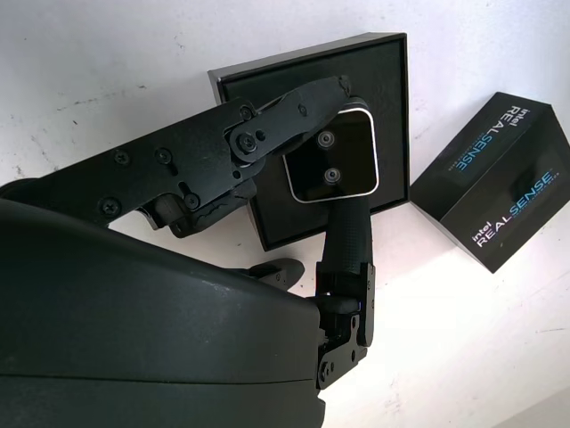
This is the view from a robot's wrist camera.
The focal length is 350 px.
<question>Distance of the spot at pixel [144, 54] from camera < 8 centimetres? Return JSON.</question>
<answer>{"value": false}</answer>
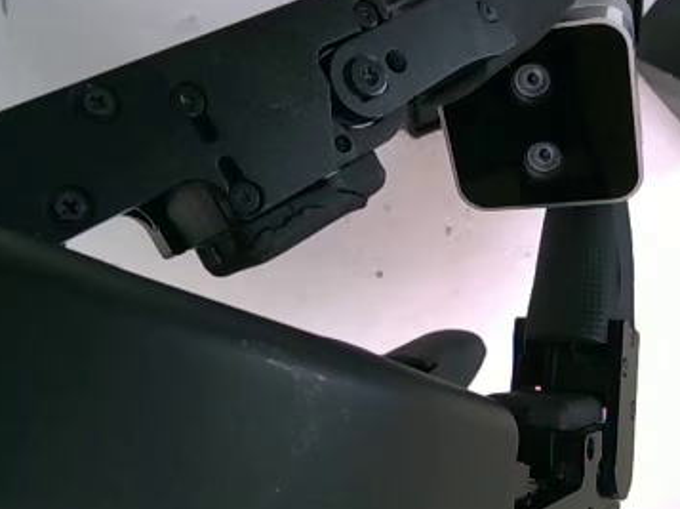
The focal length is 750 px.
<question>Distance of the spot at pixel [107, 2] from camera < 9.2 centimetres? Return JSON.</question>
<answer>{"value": false}</answer>
